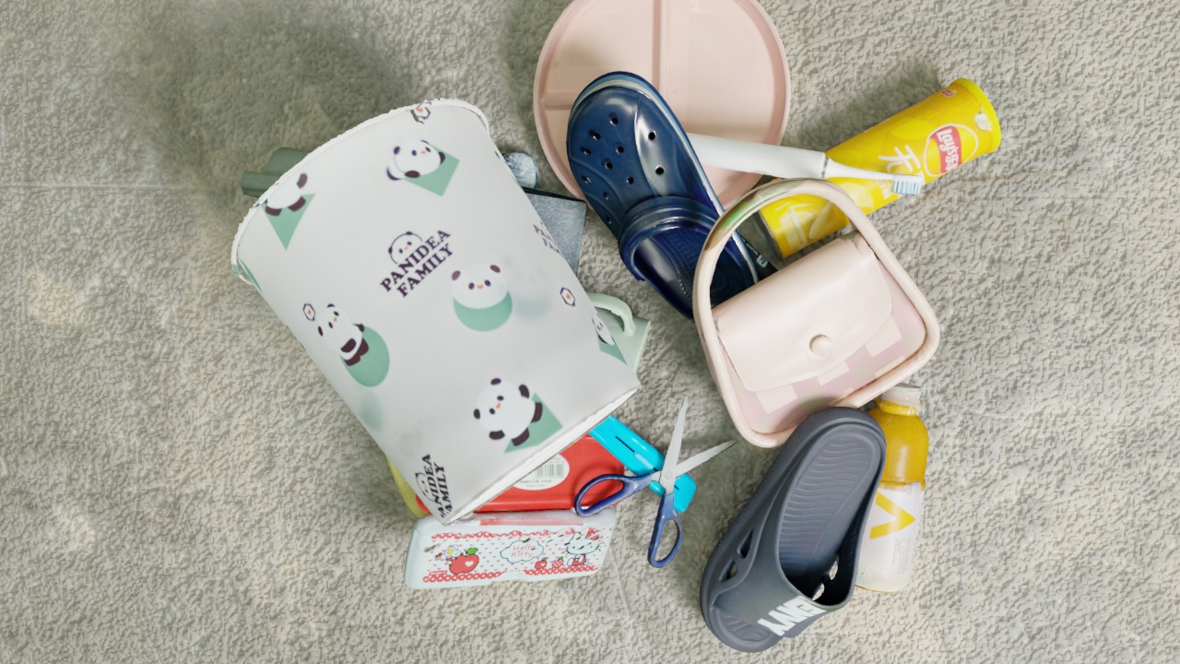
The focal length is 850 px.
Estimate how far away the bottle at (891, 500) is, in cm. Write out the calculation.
Edge pixels: (902, 384), (886, 591)
Real size across the view ≈ 19.1 cm
Size in pixels = sqrt((902 - 886)^2 + (591 - 384)^2) = 208 px
Distance = focal length * real size / size in pixels = 850 * 19.1 / 208 = 78.1 cm
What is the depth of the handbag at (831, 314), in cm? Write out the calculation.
Edge pixels: (753, 190), (860, 407)
Real size across the view ≈ 20.3 cm
Size in pixels = sqrt((860 - 753)^2 + (407 - 190)^2) = 242 px
Distance = focal length * real size / size in pixels = 850 * 20.3 / 242 = 71.3 cm
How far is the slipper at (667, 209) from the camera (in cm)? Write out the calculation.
Edge pixels: (585, 88), (721, 303)
Real size across the view ≈ 21.8 cm
Size in pixels = sqrt((721 - 585)^2 + (303 - 88)^2) = 254 px
Distance = focal length * real size / size in pixels = 850 * 21.8 / 254 = 73.0 cm
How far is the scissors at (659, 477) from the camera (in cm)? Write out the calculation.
Edge pixels: (734, 441), (649, 564)
Real size across the view ≈ 13.9 cm
Size in pixels = sqrt((734 - 649)^2 + (564 - 441)^2) = 150 px
Distance = focal length * real size / size in pixels = 850 * 13.9 / 150 = 78.8 cm
